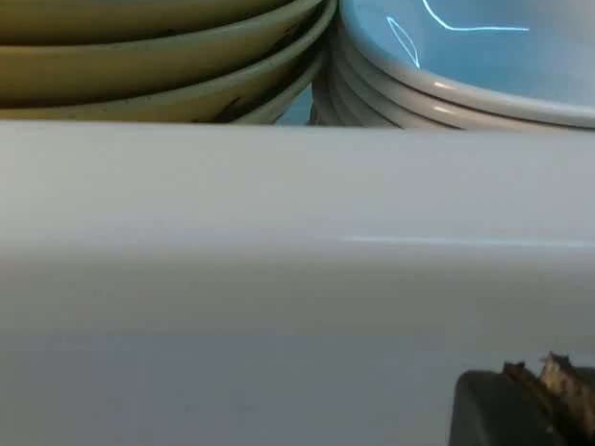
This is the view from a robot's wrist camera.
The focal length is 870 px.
Query: Can you estimate how far the spot located at column 161, row 292 is from the spot at column 331, row 314? Report lengths in centimeters. Tell me briefly.
Result: That's roughly 2.5 centimetres.
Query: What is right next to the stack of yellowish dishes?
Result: A stack of white dishes
Query: Along the viewing direction, how far away is the spot located at column 161, row 292? Report lengths in centimeters. Tell me briefly.
Result: Maybe 12.7 centimetres.
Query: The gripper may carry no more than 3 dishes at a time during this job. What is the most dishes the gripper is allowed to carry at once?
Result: 3 dishes
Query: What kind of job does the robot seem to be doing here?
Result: Possibly handling stacked dishes
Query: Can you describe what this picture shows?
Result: Stacks of yellowish and white dishes sit behind a smooth, shiny white surface, with a dark gripper tip at the lower right.
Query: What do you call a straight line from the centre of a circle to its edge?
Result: A radius
